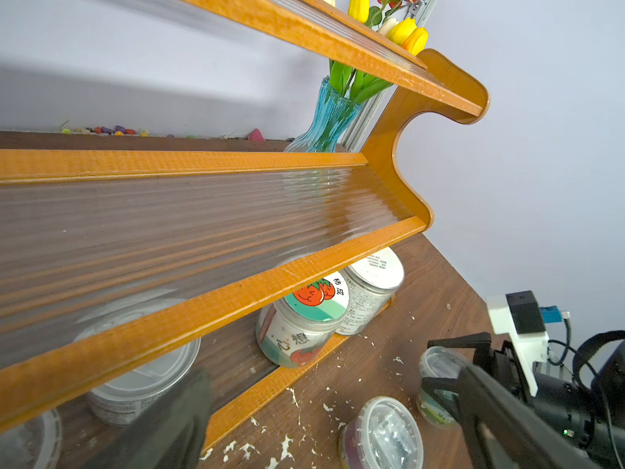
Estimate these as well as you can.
depth of the surface at (275, 138)
I need it in centimeters. Tell me briefly. Roughly 67.4 centimeters.
Pick the farther one: the surface at (411, 304) or the shelf tin at (143, 378). Tell me briefly. The surface at (411, 304) is the farther one.
What's the as-the-crow-flies distance from the shelf tin at (143, 378) to the surface at (329, 141)? I need it in centimeters. Tell me briefly. 42.5 centimeters
The surface at (285, 137) and the surface at (308, 288): which is further from the camera? Tell me briefly. The surface at (285, 137) is further.
How distant is the surface at (411, 304) from the surface at (275, 401)? I need it in centimeters. Tell me briefly. The distance is about 29.3 centimeters.
